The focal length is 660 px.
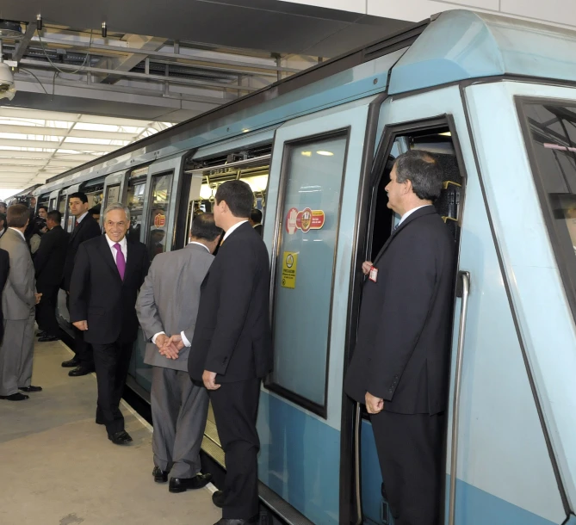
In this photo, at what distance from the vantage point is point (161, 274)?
4.62 meters

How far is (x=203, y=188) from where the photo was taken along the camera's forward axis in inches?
282

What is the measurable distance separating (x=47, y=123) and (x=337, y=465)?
1803 centimetres

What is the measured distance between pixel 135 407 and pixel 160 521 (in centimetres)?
321

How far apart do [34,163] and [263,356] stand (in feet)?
94.9

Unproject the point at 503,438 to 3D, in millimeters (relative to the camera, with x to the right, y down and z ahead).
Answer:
(805, 659, 2479)

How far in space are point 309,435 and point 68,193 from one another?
9939 mm

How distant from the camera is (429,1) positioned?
20.7 ft

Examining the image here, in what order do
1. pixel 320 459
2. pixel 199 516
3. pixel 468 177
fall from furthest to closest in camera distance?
1. pixel 199 516
2. pixel 320 459
3. pixel 468 177

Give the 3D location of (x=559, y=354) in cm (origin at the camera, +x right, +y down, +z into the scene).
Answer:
(95, 32, 233)

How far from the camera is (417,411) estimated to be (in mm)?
2779

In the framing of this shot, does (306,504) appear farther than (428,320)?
Yes

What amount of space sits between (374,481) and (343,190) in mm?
1469

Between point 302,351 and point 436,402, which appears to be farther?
point 302,351

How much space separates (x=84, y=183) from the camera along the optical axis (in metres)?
11.1

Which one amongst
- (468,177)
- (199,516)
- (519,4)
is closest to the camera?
(468,177)

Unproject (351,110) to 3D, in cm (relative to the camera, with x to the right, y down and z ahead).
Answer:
(32, -77, 335)

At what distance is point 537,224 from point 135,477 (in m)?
3.56

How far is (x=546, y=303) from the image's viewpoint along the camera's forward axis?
2395 millimetres

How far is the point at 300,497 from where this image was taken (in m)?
3.69

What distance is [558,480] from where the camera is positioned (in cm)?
228

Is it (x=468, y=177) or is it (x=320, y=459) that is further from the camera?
(x=320, y=459)

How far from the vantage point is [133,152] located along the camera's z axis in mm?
8094
